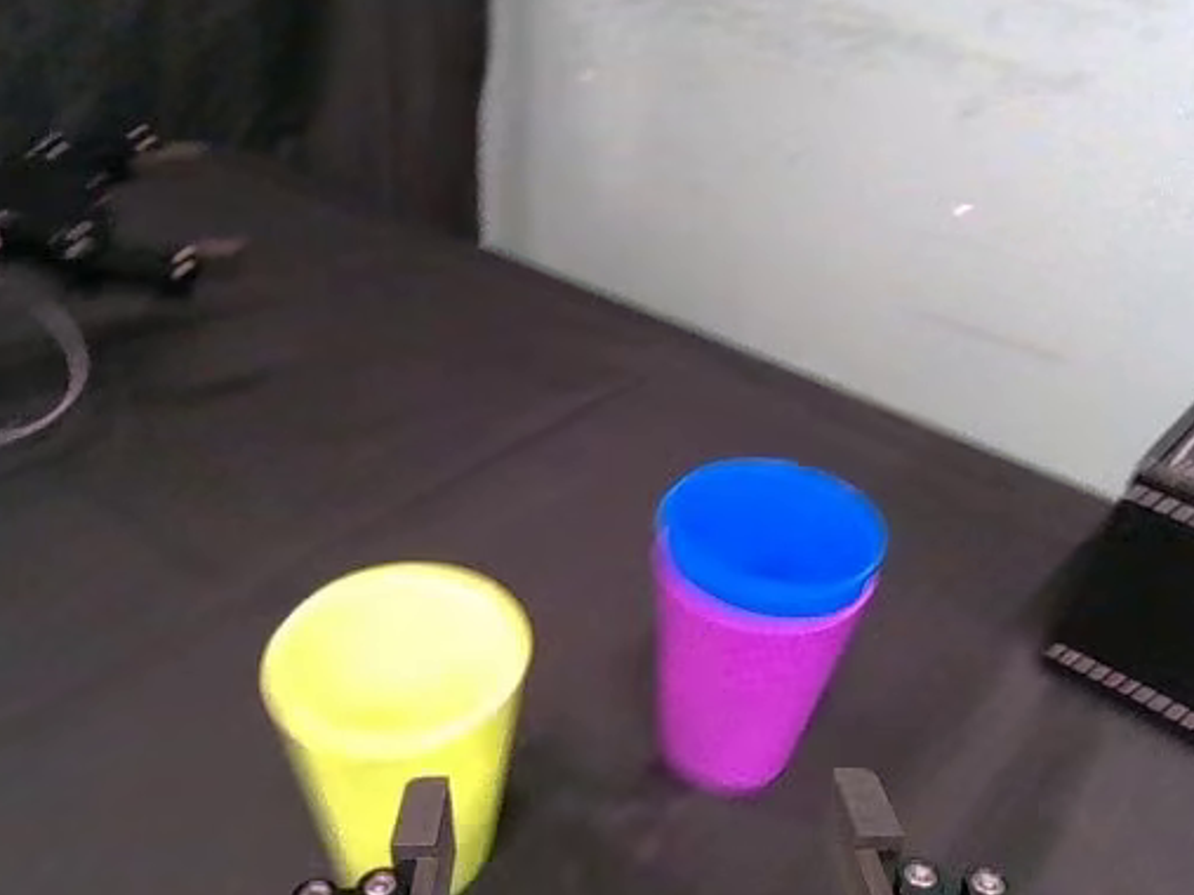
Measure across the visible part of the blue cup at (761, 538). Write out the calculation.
True span ≈ 6.2 cm
Edges: (665, 538), (886, 538)
Span in pixels = 886 − 665 = 221 px
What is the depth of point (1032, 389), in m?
0.72
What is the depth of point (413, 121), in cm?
91.7
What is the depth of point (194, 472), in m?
0.44
